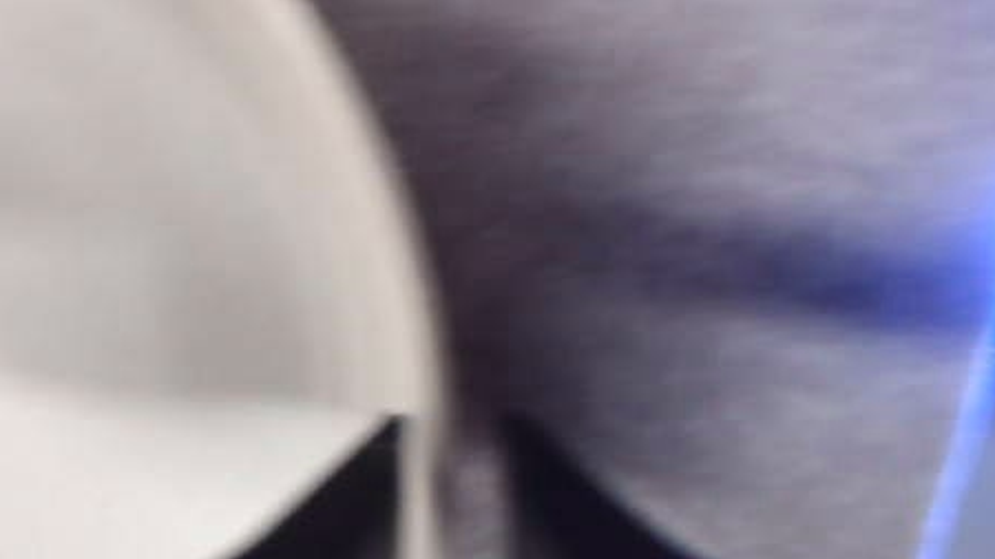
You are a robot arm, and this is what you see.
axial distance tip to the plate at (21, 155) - 4.0 centimetres
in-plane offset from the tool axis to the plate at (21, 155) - Left 6.5 centimetres, up 3.1 centimetres
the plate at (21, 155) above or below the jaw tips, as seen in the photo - Above
